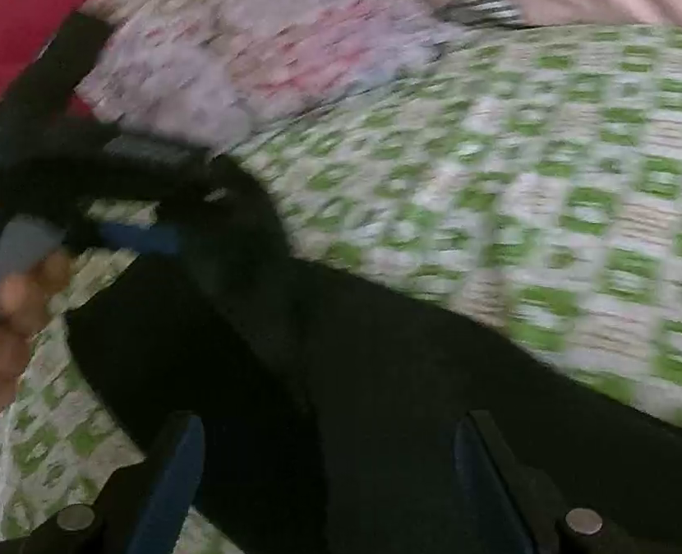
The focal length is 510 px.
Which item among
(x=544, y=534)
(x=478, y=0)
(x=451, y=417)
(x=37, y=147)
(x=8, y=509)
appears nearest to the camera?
(x=544, y=534)

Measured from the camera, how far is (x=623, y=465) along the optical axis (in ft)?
0.540

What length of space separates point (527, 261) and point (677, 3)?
13.10 inches

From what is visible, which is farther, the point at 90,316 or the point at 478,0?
the point at 478,0

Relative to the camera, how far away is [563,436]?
186mm

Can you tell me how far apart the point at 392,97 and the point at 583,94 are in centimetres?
20.5

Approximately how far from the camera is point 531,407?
202 mm

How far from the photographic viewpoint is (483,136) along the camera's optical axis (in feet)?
1.270

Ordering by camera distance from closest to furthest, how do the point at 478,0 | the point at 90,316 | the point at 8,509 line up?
the point at 8,509 → the point at 90,316 → the point at 478,0

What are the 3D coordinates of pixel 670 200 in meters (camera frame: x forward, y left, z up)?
(0.273, -0.211, 0.050)

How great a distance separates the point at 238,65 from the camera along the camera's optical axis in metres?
0.514

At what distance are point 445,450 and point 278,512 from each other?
8.4 cm

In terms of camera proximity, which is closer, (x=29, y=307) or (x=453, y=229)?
(x=29, y=307)

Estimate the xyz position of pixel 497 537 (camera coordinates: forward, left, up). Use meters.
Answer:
(0.083, -0.030, -0.049)

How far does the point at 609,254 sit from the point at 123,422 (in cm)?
32.1

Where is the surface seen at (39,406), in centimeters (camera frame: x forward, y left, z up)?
(35.8, 25.1, -10.7)

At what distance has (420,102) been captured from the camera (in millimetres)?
472

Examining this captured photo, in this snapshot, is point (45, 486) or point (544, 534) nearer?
point (544, 534)

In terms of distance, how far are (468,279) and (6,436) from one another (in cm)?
38.8

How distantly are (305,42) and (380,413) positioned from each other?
42.7 centimetres

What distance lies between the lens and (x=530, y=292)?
0.263 m

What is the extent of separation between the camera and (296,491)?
22.2 cm

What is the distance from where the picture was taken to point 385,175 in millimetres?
411
